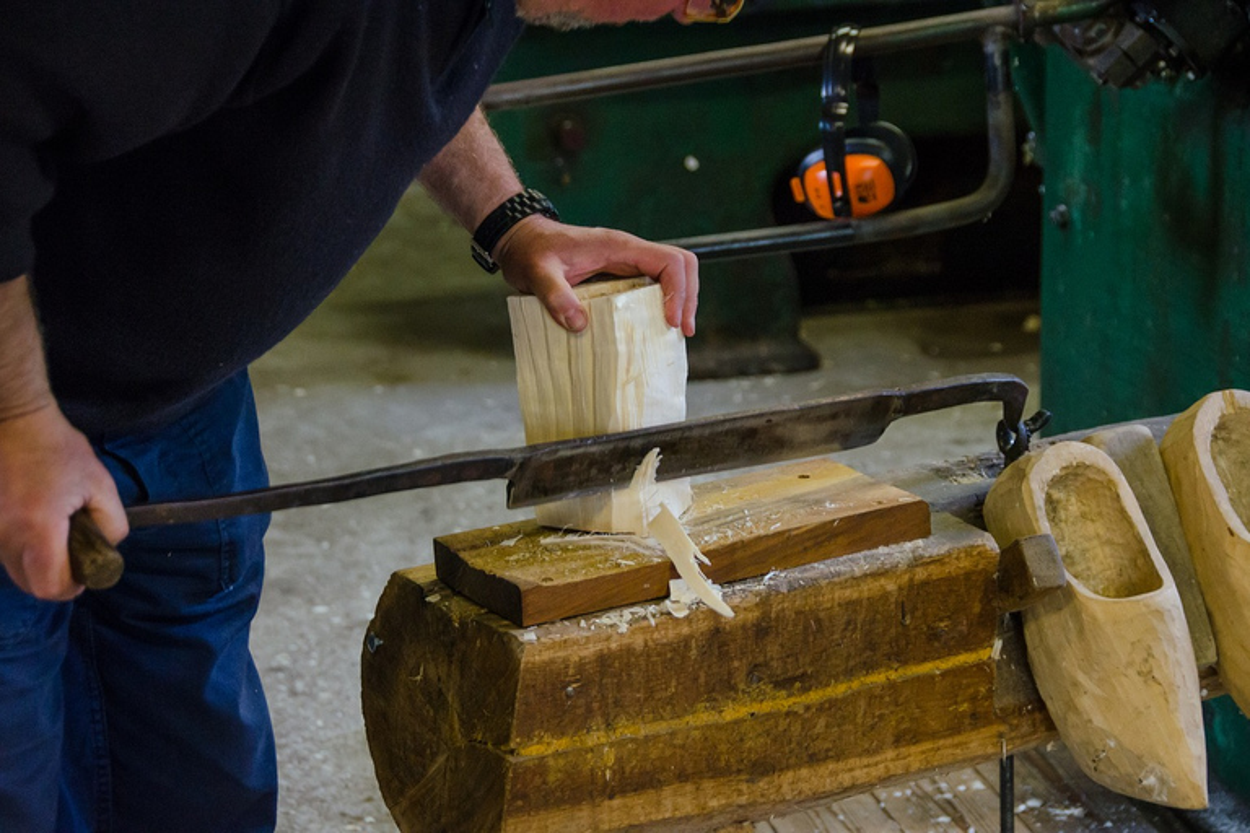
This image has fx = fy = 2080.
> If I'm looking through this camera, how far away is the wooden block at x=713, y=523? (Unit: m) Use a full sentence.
The wooden block at x=713, y=523 is at a depth of 1.336 m.
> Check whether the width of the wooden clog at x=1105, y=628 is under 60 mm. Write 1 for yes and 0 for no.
0
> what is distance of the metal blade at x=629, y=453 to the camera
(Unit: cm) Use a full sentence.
The camera sees the metal blade at x=629, y=453 at a depth of 129.5 cm.
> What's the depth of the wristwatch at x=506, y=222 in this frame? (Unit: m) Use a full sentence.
The wristwatch at x=506, y=222 is at a depth of 1.434 m.
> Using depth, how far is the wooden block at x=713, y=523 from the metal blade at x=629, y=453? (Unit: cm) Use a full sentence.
The wooden block at x=713, y=523 and the metal blade at x=629, y=453 are 8.2 cm apart.
